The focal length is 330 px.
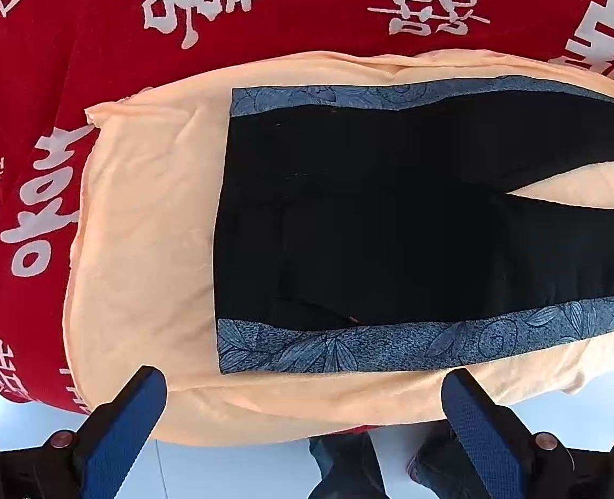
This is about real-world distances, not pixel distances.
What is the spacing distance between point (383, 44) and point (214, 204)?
339mm

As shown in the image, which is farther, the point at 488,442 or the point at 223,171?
the point at 223,171

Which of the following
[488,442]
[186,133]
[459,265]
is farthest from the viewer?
[186,133]

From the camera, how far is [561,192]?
1.052 ft

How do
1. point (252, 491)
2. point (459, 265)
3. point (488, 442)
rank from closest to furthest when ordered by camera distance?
point (488, 442)
point (459, 265)
point (252, 491)

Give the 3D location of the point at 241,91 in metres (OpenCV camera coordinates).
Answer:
(-0.086, -0.212, 0.401)

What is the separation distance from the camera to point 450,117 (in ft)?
1.240

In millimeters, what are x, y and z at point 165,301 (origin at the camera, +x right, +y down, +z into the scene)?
(-153, 55, 332)

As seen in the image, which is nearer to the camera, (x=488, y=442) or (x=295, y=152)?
(x=488, y=442)

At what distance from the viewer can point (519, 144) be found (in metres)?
0.345

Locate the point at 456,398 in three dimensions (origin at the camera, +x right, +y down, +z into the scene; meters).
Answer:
(0.050, 0.049, 0.094)

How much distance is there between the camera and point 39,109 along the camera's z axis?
1.271 ft

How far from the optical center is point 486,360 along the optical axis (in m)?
0.288

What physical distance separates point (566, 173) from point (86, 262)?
625 millimetres

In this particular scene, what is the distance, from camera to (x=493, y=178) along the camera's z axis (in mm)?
332

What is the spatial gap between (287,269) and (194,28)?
13.99 inches

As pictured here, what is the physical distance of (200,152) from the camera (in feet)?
1.275

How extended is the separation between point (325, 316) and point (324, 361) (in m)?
0.042

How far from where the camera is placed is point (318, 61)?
432mm

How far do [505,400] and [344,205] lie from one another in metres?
0.306

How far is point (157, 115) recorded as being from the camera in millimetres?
425

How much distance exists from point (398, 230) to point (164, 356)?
0.914 feet

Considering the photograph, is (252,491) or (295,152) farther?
(252,491)
